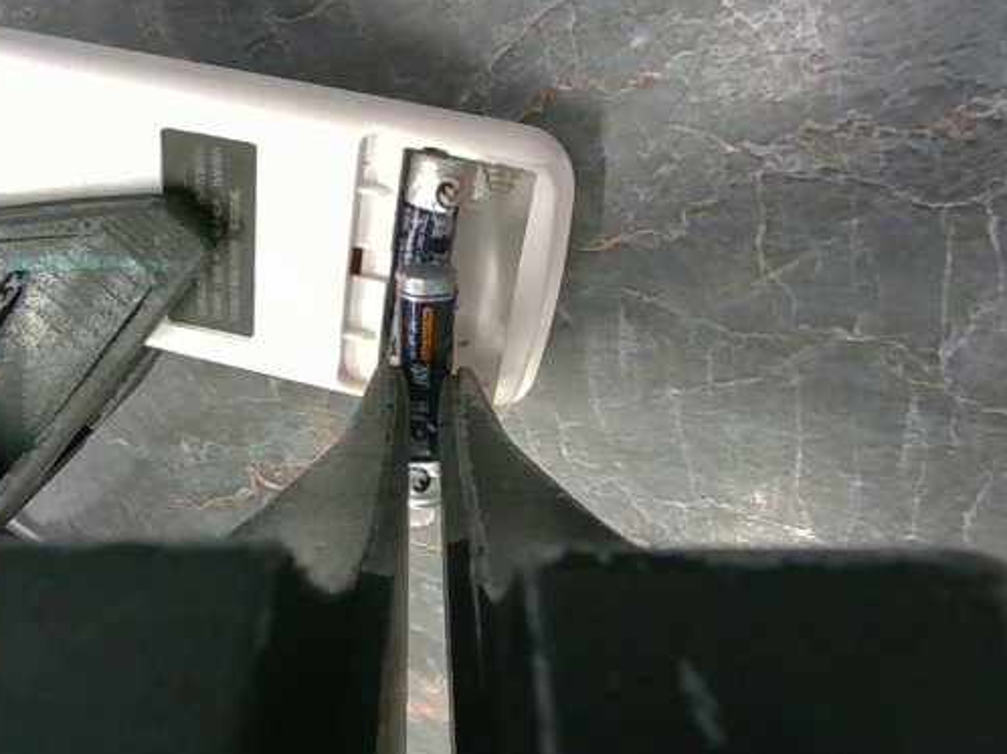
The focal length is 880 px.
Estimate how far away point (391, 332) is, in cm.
15.5
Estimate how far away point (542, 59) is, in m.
0.14
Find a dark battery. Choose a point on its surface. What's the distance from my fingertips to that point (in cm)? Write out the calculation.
Where the fingertips would meet: at (429, 384), depth ≈ 15.0 cm
Dark battery: at (421, 281), depth ≈ 13.8 cm
Forward = object depth - fingertip depth = 13.8 - 15.0 = -1.2 cm
Right of the fingertips ≈ -0.1 cm
Down from the fingertips ≈ -1.7 cm
Distance = sqrt(forward^2 + right^2 + down^2) = sqrt((-1.2)^2 + (-0.1)^2 + (-1.7)^2) = 2.1 cm
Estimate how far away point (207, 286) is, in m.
0.15
